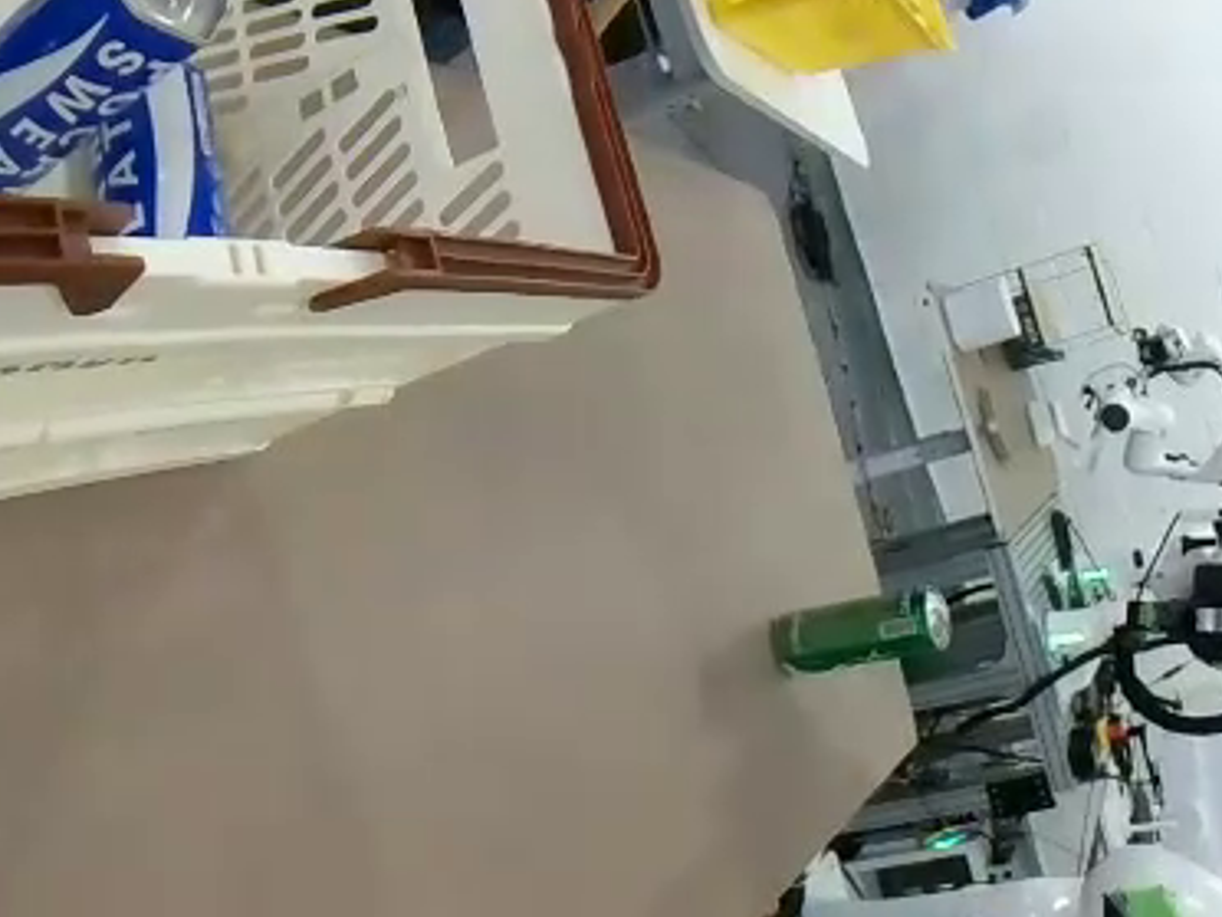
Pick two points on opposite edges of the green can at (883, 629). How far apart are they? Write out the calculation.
True span ≈ 14.8 cm
Opposite edges: (773, 646), (948, 619)
Span in the image = √((948 − 773)² + (646 − 619)²) = 177 px
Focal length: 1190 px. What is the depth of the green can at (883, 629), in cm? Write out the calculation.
Distance = focal length × true span ÷ span in the image = 1190 × 14.8 ÷ 177 = 99.5 cm
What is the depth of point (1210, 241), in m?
3.848
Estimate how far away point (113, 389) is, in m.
0.295
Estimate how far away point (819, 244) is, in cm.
423.0
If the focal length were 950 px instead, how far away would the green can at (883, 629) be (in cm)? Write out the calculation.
Distance = focal length × true span ÷ span in the image = 950 × 14.8 ÷ 177 = 79.4 cm
